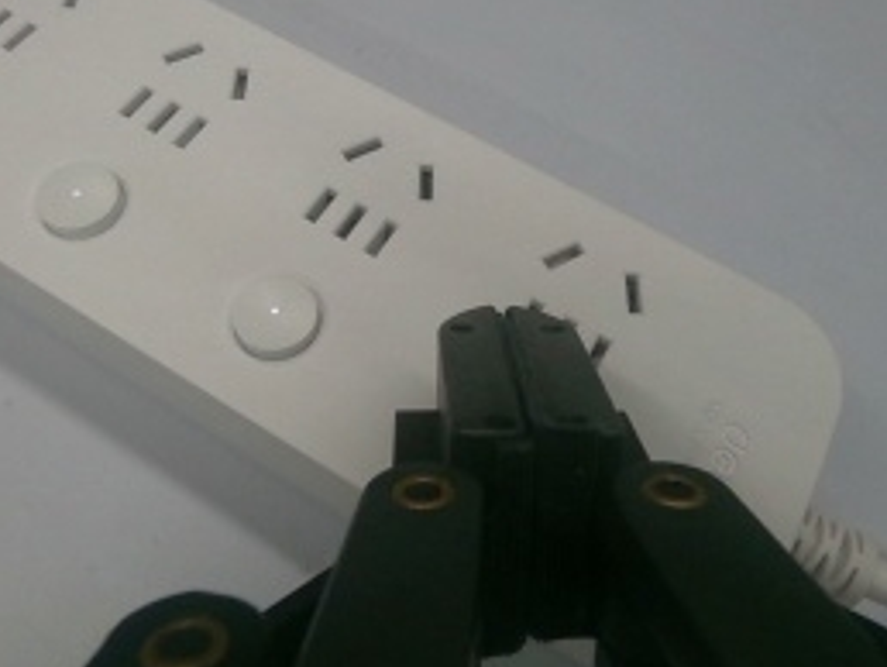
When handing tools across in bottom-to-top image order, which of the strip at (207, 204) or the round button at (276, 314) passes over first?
The round button
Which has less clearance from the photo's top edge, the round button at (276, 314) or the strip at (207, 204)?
The strip
